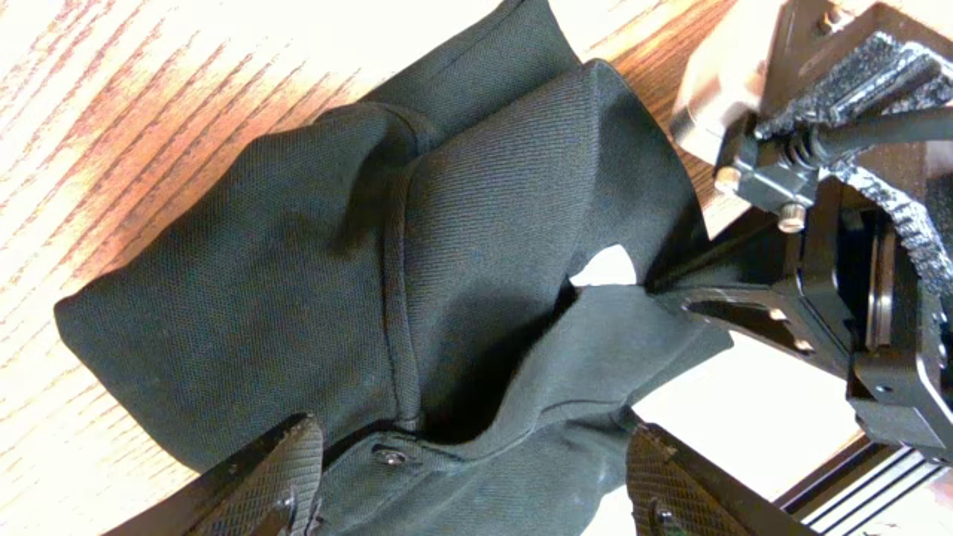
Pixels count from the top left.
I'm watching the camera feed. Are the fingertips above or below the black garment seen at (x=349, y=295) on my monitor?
In the image, the fingertips are below the black garment seen at (x=349, y=295).

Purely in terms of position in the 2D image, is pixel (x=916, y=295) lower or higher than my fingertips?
Pixel (x=916, y=295) is higher in the 2D image.

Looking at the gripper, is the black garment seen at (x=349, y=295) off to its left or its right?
Left, that's it.

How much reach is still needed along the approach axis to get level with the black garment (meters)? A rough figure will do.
0.07 metres from the fingertips.

